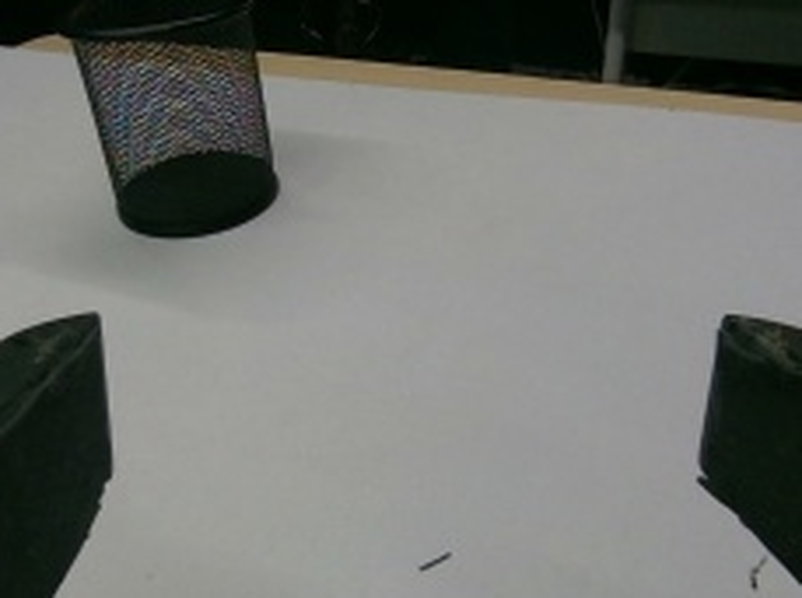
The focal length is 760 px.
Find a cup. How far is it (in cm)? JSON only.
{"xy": [155, 33], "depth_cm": 30.4}
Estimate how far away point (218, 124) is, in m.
0.34
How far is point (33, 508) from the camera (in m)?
0.07
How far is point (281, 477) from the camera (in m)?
0.24
